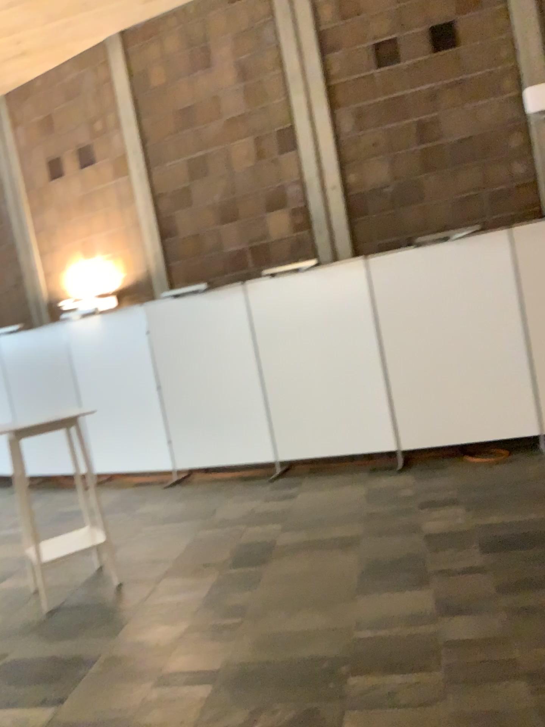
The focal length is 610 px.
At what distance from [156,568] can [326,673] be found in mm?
1801

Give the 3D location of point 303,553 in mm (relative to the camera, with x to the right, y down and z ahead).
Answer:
(212, 1290, 3973)

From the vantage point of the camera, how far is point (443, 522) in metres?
4.06

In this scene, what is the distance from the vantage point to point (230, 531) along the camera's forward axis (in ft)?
15.2

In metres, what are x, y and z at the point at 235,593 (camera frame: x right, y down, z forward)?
(-0.21, 1.39, 3.57)

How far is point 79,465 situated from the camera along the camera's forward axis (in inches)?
158

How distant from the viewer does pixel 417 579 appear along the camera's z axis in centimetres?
332

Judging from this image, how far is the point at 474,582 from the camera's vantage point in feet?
10.4

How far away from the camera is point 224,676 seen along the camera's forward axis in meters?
2.78

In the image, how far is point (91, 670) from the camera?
3.02 metres

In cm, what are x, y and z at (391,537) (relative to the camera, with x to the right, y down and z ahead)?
(79, 118, 398)

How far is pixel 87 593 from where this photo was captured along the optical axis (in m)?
3.97

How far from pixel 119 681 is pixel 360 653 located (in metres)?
1.14

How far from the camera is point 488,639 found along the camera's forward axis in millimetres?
2680
